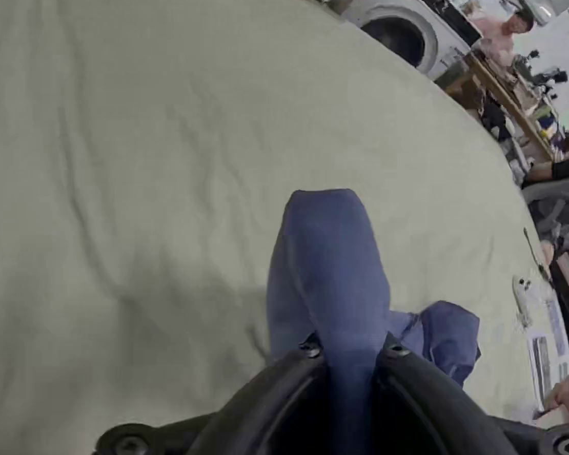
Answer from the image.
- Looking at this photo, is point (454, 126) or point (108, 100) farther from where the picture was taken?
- I think point (454, 126).
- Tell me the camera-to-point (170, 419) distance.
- Somewhere near 18.8 cm.
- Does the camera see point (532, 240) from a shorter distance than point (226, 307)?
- Nope
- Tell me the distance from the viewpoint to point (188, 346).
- The depth is 22.3 cm.
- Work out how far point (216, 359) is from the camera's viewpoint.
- Looks like 22.8 cm.
